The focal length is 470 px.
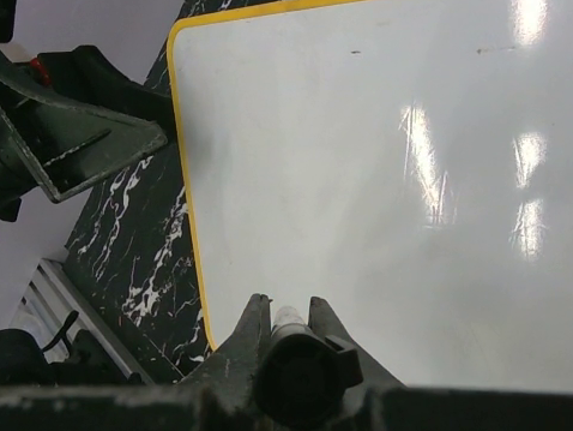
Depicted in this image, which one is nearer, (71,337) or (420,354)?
(420,354)

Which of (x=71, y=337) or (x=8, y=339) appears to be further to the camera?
(x=71, y=337)

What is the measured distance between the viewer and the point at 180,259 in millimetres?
534

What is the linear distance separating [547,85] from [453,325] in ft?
0.381

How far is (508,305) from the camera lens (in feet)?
0.662

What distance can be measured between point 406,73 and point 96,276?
54.8 cm

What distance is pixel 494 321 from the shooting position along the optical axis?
209 mm

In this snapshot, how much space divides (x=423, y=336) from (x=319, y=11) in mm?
174

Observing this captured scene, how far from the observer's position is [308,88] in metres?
0.258

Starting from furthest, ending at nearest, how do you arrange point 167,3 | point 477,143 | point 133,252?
point 167,3, point 133,252, point 477,143

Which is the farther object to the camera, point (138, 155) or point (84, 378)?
point (84, 378)

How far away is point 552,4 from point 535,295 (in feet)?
0.366

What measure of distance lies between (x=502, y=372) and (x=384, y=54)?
158 millimetres

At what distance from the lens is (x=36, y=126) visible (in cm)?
30.7

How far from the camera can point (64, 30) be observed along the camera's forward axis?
2.192ft

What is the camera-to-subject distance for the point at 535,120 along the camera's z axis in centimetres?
17.7

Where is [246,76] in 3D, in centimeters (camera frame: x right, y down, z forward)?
(-2.4, -8.4, 29.3)

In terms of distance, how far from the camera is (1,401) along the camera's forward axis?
3.7 cm

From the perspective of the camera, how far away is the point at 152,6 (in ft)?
2.384

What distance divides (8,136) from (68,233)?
0.454 metres

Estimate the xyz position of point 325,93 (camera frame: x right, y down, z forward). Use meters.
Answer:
(0.021, -0.064, 0.250)

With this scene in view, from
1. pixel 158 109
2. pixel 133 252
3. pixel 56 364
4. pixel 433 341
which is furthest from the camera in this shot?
pixel 133 252

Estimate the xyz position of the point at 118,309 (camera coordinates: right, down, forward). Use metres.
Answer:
(-0.209, 0.117, 0.582)
